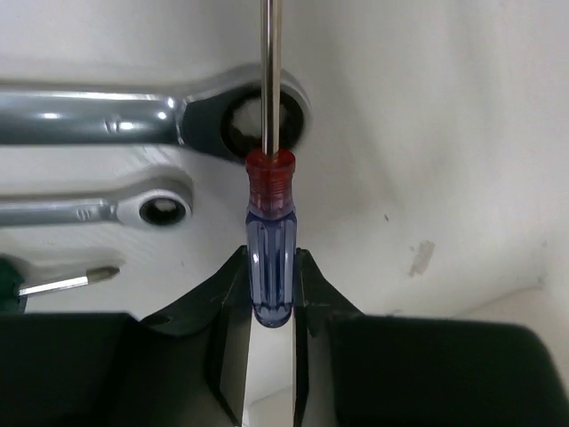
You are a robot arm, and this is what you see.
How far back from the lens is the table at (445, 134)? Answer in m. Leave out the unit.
0.136
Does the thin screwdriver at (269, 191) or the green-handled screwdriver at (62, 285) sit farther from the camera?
green-handled screwdriver
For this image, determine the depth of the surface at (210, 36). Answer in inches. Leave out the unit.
3.8
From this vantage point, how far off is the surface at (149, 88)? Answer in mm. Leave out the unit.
102
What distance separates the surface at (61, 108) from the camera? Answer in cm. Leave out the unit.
10.0
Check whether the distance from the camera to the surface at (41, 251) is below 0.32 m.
yes
